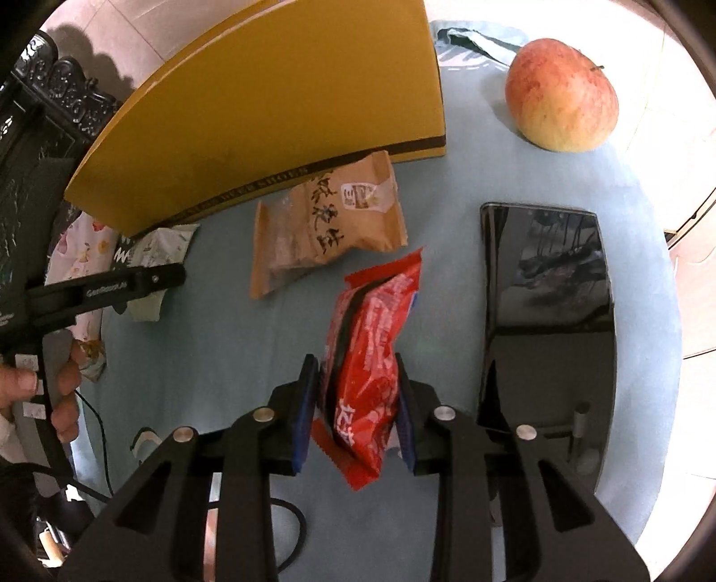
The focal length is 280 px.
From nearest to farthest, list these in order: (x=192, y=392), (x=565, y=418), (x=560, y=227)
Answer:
1. (x=565, y=418)
2. (x=560, y=227)
3. (x=192, y=392)

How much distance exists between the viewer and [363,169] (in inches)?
5.23

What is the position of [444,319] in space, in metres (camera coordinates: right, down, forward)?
(0.043, 0.013, 0.129)

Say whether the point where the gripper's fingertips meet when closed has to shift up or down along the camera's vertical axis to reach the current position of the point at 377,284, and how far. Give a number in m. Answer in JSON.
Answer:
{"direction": "up", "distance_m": 0.040}

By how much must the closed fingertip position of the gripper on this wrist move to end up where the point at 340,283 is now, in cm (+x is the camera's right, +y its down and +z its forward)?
(-0.9, -4.2, 2.3)

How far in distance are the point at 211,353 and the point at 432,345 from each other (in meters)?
0.142

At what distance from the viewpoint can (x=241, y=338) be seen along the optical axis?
0.532 feet

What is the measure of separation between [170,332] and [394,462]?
0.624 ft

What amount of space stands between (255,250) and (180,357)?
0.353 feet

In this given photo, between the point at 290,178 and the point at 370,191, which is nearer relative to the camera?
the point at 370,191

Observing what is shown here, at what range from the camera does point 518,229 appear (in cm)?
12.2

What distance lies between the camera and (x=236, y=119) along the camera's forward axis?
123mm

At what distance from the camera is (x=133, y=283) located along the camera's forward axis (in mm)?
131

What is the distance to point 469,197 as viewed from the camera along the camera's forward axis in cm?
14.3

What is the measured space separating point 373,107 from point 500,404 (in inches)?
6.32

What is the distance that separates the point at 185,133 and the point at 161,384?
0.613ft

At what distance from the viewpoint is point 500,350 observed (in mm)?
109

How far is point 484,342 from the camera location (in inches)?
4.56

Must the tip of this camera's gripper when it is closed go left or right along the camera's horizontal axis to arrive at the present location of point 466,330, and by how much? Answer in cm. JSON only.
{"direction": "right", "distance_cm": 5.2}

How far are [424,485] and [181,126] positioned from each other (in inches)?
9.27

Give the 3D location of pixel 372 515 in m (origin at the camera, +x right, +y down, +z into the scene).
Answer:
(0.009, 0.113, 0.107)

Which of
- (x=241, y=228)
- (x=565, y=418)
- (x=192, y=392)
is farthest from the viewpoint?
(x=241, y=228)

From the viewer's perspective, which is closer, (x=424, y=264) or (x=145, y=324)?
(x=424, y=264)

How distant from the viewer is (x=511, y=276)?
0.117 metres

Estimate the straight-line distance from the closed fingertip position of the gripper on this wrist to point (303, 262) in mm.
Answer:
59

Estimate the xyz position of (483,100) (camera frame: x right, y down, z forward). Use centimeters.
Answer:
(10.4, -15.7, 16.6)
